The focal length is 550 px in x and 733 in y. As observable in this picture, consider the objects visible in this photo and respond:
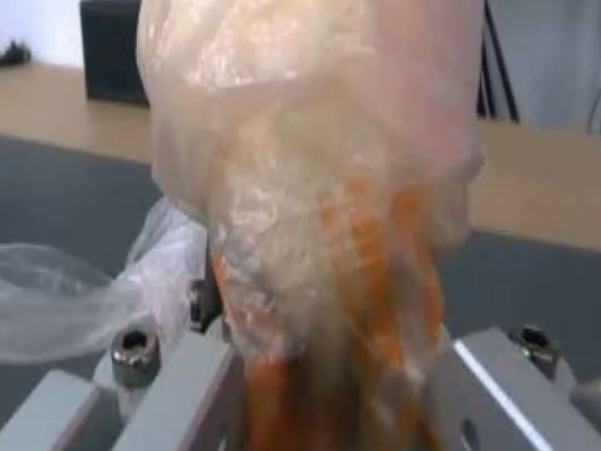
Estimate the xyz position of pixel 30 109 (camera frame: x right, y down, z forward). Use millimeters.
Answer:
(-333, -107, 642)

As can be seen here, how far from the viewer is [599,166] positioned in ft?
1.753

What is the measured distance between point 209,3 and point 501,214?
38.6cm

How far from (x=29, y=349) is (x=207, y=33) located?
23.5 centimetres

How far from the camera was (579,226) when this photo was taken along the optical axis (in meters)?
0.438

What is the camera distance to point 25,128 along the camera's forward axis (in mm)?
587

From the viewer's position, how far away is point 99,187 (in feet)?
1.514

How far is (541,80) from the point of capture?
2739mm

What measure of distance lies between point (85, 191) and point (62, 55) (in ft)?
1.501

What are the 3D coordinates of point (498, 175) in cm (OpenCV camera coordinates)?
(17.5, -3.4, 50.6)

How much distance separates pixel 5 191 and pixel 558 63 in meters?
2.739

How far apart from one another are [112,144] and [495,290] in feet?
1.233

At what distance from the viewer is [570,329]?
332 mm

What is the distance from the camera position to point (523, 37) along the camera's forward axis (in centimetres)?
271.2

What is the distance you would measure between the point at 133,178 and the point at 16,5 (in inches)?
20.75

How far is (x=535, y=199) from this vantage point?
1.544 feet

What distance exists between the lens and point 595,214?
0.453 meters

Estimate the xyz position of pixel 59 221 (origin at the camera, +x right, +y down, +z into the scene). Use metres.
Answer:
(-0.188, -0.002, 0.412)
